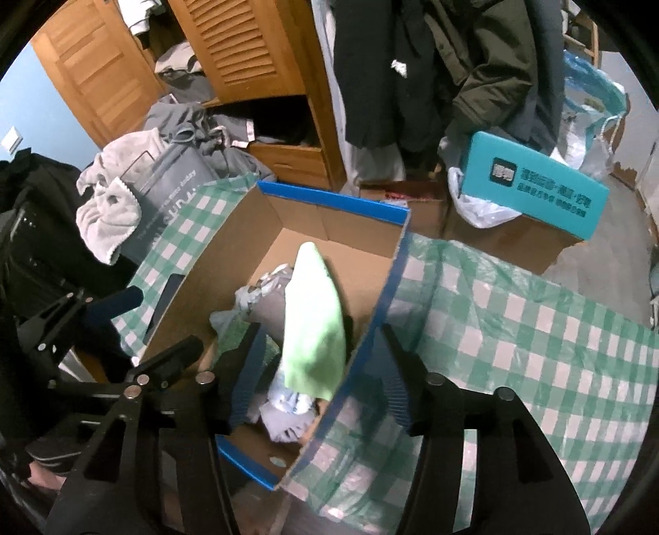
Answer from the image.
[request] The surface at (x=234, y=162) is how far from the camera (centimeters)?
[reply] 87.0 cm
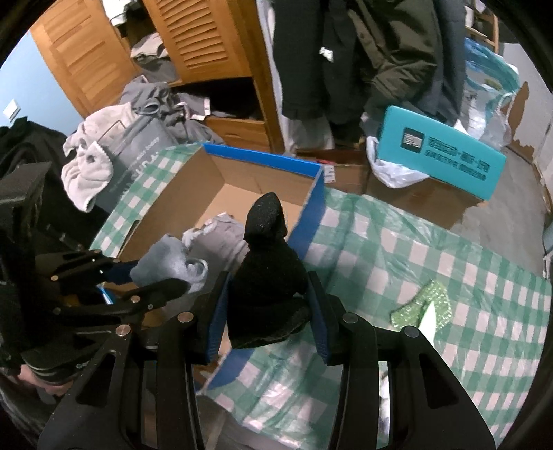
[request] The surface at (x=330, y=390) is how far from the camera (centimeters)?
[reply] 21.1 cm
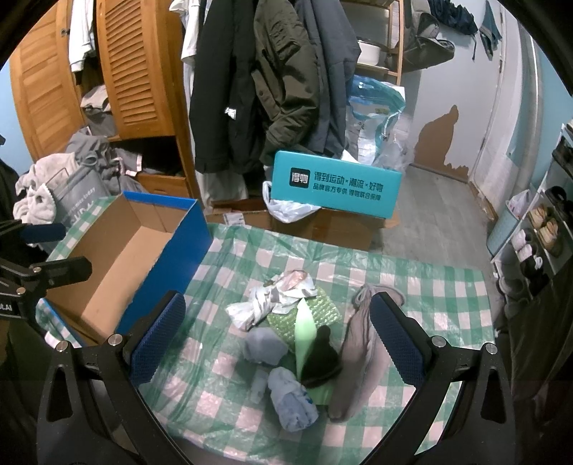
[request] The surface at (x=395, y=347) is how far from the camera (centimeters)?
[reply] 7.3 cm
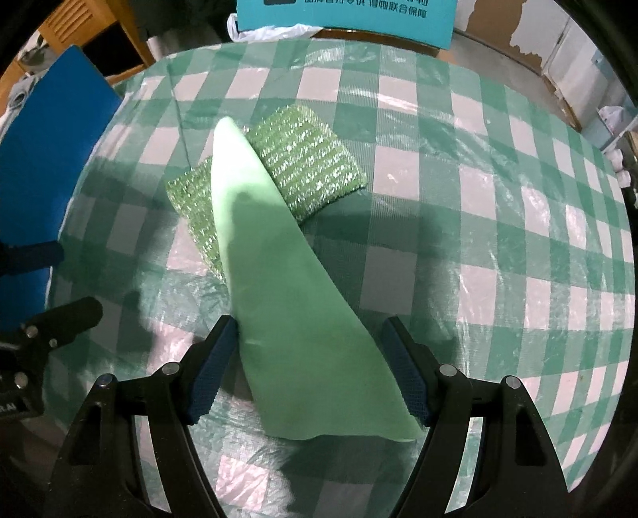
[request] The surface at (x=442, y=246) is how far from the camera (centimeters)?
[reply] 12.9 cm
